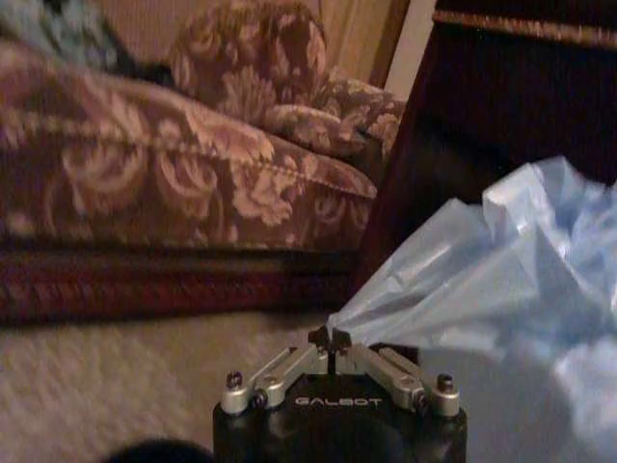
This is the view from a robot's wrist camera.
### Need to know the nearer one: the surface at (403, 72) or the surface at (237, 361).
the surface at (237, 361)

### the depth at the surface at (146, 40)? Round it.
50 in

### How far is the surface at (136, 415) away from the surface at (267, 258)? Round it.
19 in

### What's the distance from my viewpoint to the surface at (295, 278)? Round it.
43 in

